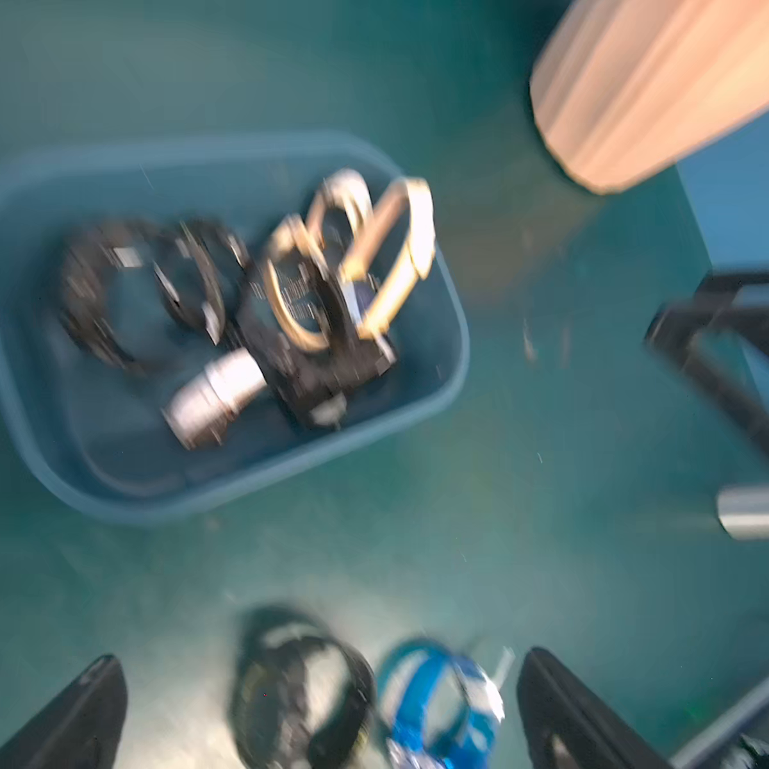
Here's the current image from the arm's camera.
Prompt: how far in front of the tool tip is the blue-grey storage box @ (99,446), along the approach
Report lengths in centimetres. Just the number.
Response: 13.6

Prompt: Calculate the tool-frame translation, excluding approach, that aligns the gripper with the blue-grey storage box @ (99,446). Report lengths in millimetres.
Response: left: 120, then down: 36

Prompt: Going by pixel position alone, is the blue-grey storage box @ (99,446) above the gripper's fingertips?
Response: yes

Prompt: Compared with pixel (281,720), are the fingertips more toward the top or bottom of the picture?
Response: top

